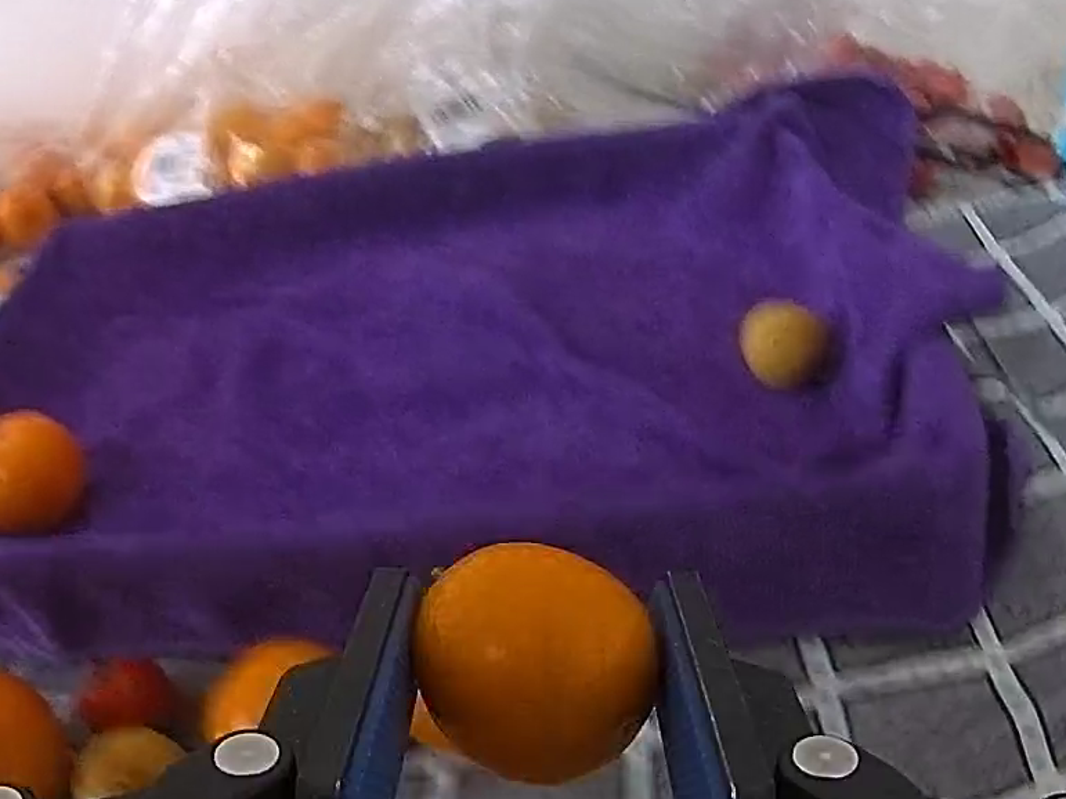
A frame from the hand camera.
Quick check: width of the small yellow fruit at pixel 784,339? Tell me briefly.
roughly 1.1 inches
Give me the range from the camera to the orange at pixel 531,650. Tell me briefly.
Approximately 3.8 inches.
